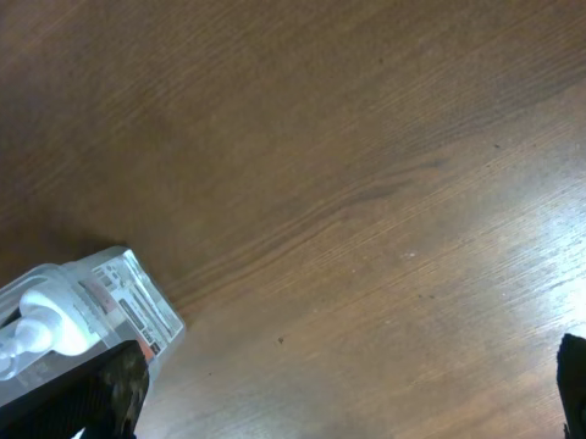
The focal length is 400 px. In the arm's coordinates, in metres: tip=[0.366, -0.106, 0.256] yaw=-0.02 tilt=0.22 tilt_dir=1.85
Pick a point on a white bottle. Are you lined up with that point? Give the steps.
White bottle: pixel (51, 328)
Going straight down, the gripper lands at: (359, 194)
Error right in the image ≈ -0.219 m
Error up in the image ≈ -0.085 m
Image right, in the arm's axes = (cos(yaw), sin(yaw)) = (cos(-0.02), sin(-0.02)) = (1.000, -0.020)
Image up, in the arm's axes = (-sin(yaw), cos(yaw)) = (0.020, 1.000)
Move = error right × image right + error up × image up = -0.219 × (1.000, -0.020) + (-0.085) × (0.020, 1.000) = (-0.221, -0.081) m
New position = tip + move = (0.366, -0.106) + (-0.221, -0.081) = (0.145, -0.187) m
Length of the move = √((-0.221)² + (-0.081)²) = 0.235 m
Lined up (within 0.02 m)? 0.235 ≥ 0.02, so no
